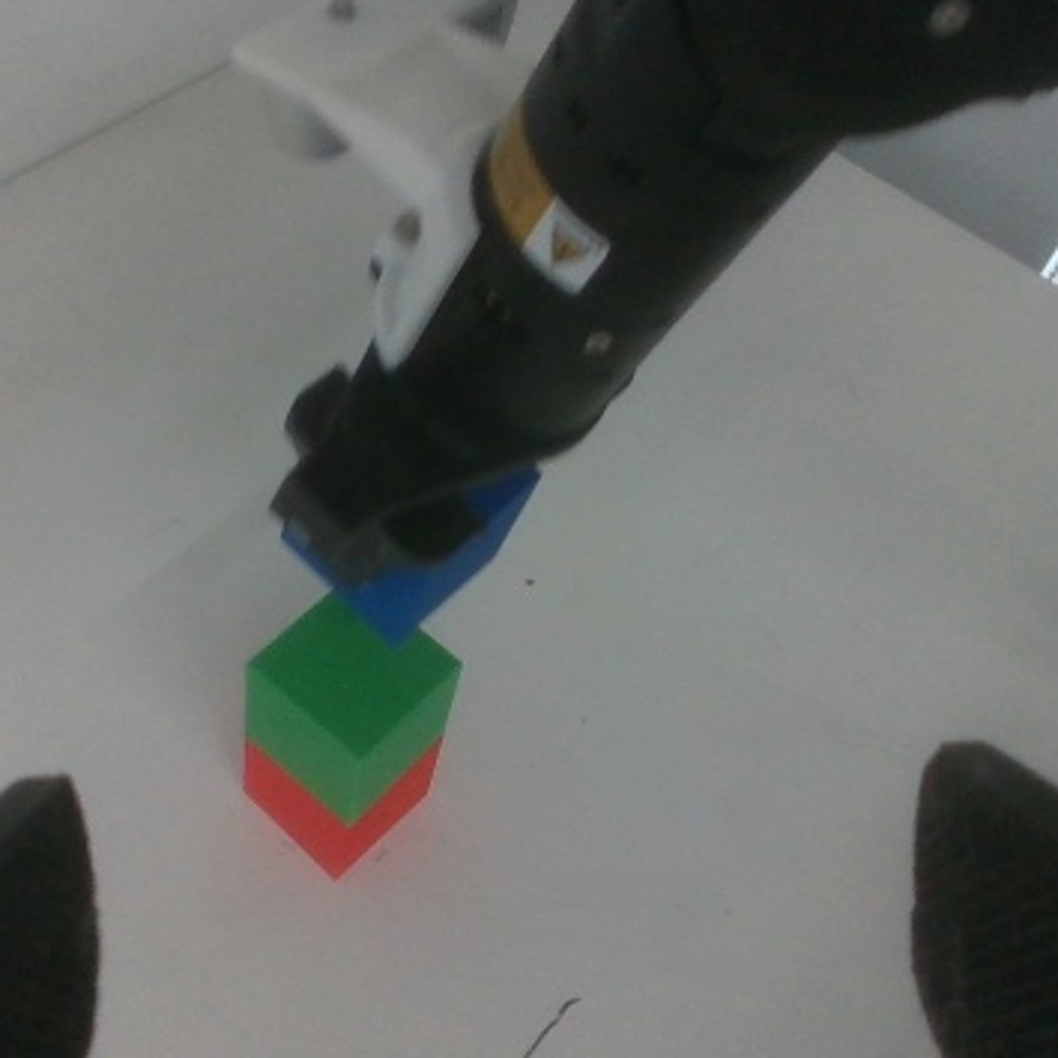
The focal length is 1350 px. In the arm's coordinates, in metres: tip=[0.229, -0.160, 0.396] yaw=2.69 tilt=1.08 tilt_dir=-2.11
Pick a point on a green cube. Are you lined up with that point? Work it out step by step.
Green cube: pixel (351, 697)
Going straight down, the gripper lands: below the image
Gap right in the image ≈ -0.006 m
Gap up in the image ≈ 0.174 m
Image right, in the arm's axes = (cos(yaw), sin(yaw)) = (cos(2.69), sin(2.69)) = (-0.900, 0.436)
Image up, in the arm's axes = (-sin(yaw), cos(yaw)) = (-0.436, -0.900)
Move = gap right × image right + gap up × image up = -0.006 × (-0.900, 0.436) + 0.174 × (-0.436, -0.900) = (-0.070, -0.159) m
New position = tip + move = (0.229, -0.160) + (-0.070, -0.159) = (0.159, -0.319) m
Length of the move = √((-0.070)² + (-0.159)²) = 0.174 m
Lined up (within 0.02 m)? 0.174 ≥ 0.02, so no
